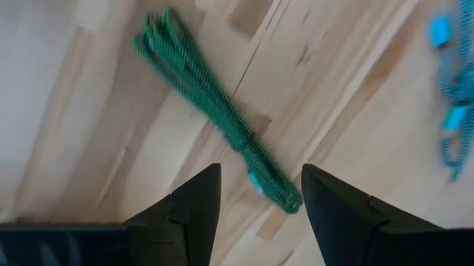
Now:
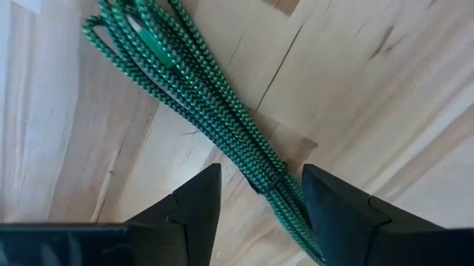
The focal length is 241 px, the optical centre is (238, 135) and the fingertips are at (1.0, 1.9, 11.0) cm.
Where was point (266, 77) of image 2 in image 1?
[239, 76]
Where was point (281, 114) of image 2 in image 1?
[249, 100]
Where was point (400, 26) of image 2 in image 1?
[311, 46]
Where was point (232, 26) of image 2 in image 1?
[219, 45]
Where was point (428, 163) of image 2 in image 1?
[338, 133]
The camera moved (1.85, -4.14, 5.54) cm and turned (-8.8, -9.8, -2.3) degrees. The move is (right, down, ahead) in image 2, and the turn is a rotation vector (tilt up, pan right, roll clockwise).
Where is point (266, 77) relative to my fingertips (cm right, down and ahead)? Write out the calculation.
In image 1: (239, 76)
Lens distortion: small
Corrected for the turn = (239, 76) rotated by (8.8, 9.8, 2.3) degrees = (285, 34)
Disparity in y = 34 − 77 = -43 px
Pixels from centre = 34 − 135 = -101 px
Depth = (focal length × move down − pixels from centre × move ahead) ÷ disparity = (241 × (-4.14) − (-101) × 5.54) ÷ (-43) = (-997.74 − (-559.54)) ÷ (-43) = -438.2 ÷ (-43) = 10.2 cm
Right of the camera = (x − centre x) × depth ÷ focal length = (266 − 238) × 10.2 ÷ 241 = 1.2 cm
Down from the camera = (y − centre y) × depth ÷ focal length = (77 − 135) × 10.2 ÷ 241 = -2.5 cm
From the fingertips = (right, down, depth) − fingertips = (1.2, -2.5, 10.2) − (1.0, 1.9, 11.0) = (0.2, -4.4, -0.8) cm
Between the fingers? no
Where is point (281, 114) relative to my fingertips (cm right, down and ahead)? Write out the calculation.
In image 1: (249, 100)
Lens distortion: small
Corrected for the turn = (249, 100) rotated by (8.8, 9.8, 2.3) degrees = (295, 61)
Disparity in y = 61 − 114 = -53 px
Pixels from centre = 61 − 135 = -74 px
Depth = (focal length × move down − pixels from centre × move ahead) ÷ disparity = (241 × (-4.14) − (-74) × 5.54) ÷ (-53) = (-997.74 − (-409.96)) ÷ (-53) = -587.78 ÷ (-53) = 11.1 cm
Right of the camera = (x − centre x) × depth ÷ focal length = (281 − 238) × 11.1 ÷ 241 = 2.0 cm
Down from the camera = (y − centre y) × depth ÷ focal length = (114 − 135) × 11.1 ÷ 241 = -1.0 cm
From the fingertips = (right, down, depth) − fingertips = (2.0, -1.0, 11.1) − (1.0, 1.9, 11.0) = (1.0, -2.9, 0.1) cm
Between the fingers? no
